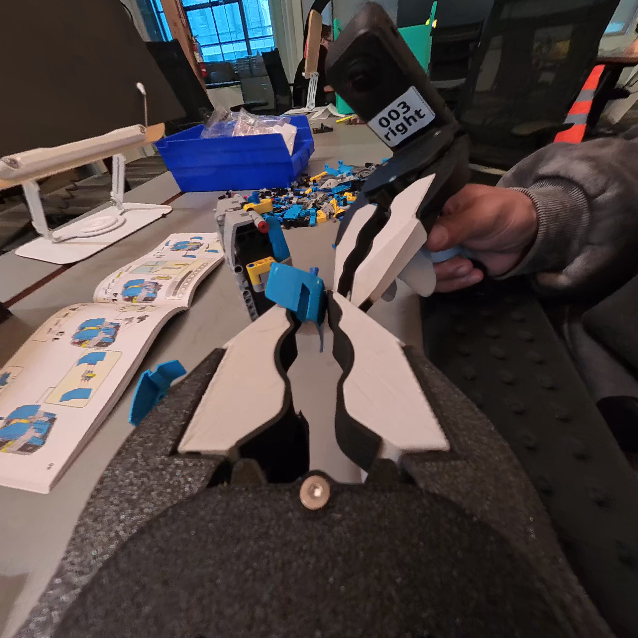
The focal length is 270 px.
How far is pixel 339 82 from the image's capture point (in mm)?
177

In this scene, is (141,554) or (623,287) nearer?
(141,554)

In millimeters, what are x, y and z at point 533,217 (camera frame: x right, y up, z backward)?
(162, 77, -202)

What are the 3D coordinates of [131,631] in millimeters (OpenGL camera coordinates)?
(-26, -43, -37)

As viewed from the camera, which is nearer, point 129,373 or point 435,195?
point 435,195

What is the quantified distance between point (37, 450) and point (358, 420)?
0.845 ft

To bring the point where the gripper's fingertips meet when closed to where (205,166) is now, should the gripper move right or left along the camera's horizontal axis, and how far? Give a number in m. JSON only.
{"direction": "left", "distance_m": 0.240}

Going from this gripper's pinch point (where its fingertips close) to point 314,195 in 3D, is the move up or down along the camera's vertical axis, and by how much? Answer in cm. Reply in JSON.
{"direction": "up", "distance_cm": 21.5}

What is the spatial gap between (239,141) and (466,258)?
0.500 m

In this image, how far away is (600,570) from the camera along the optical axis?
0.115 meters

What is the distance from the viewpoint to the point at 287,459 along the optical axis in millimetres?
178

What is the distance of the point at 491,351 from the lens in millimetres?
202

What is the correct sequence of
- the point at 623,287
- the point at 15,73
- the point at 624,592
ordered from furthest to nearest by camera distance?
the point at 15,73, the point at 623,287, the point at 624,592

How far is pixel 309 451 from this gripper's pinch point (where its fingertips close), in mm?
108

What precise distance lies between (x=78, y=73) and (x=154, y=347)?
43.7 centimetres

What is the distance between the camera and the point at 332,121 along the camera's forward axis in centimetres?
117.3

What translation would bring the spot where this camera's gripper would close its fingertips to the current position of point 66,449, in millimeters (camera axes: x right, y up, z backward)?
(-182, -108, -40)

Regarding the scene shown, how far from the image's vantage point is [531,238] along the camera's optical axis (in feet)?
0.691

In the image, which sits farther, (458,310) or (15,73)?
(15,73)

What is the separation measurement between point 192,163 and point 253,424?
661 millimetres

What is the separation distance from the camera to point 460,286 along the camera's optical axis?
0.752 feet

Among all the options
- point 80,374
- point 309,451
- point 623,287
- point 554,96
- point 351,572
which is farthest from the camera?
point 554,96

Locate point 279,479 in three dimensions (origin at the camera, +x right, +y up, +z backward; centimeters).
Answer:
(-2.5, -10.1, -16.9)

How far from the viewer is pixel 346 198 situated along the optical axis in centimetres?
46.7

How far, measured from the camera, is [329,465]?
0.570ft

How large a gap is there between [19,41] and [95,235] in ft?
0.802

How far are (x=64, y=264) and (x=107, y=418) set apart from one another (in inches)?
13.42
